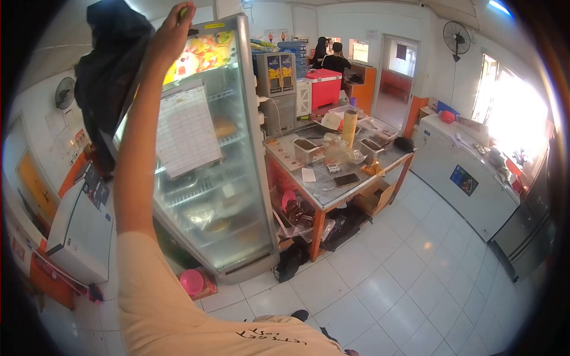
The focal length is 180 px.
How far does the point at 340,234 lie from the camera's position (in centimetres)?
152.6

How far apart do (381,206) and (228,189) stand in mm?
1519

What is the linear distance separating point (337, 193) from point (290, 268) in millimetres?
773

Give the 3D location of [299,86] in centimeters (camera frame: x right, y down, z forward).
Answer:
(16.4, -86.3, 152.9)

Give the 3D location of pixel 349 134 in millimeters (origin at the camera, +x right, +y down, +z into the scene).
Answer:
(463, -305, 1171)

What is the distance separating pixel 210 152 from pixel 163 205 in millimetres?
377

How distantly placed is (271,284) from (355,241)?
0.844 meters

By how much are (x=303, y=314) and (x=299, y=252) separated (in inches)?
21.90

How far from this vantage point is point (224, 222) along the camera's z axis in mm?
948

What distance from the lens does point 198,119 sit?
513mm

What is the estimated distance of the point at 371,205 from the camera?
168.6 centimetres

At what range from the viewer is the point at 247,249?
121.6 cm

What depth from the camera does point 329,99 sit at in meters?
1.883

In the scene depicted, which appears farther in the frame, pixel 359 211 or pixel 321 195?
pixel 359 211

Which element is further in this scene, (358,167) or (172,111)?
(358,167)

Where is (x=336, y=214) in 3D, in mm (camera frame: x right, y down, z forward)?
(525, 336, 1661)

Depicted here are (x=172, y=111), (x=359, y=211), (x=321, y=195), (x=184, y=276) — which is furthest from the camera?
(x=359, y=211)

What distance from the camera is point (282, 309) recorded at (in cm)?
115.4

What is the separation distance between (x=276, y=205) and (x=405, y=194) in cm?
153.0

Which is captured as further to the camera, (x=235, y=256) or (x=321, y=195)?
(x=235, y=256)

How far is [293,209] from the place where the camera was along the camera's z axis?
66.77 inches

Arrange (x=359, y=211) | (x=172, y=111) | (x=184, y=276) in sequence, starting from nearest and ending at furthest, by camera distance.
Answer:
(x=172, y=111) < (x=184, y=276) < (x=359, y=211)

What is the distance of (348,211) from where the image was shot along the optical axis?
164.2 cm
